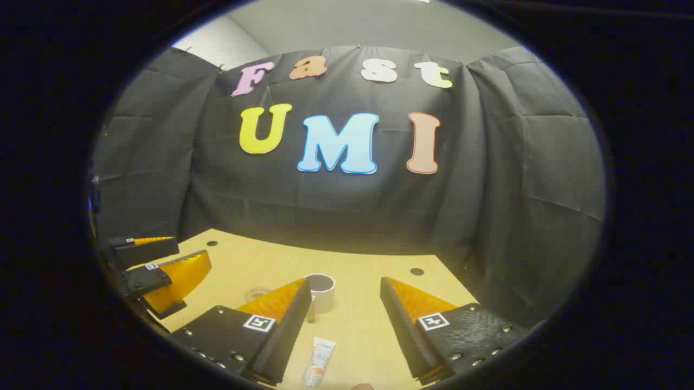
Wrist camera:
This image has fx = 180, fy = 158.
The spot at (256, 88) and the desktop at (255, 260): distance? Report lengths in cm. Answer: 108.7 cm
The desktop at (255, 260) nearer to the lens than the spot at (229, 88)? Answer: yes
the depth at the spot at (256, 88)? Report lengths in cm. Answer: 75.3 cm
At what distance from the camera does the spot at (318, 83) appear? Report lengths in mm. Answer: 764 mm
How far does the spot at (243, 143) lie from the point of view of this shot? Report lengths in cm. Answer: 77.8 cm
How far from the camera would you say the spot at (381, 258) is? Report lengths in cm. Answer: 66.2 cm
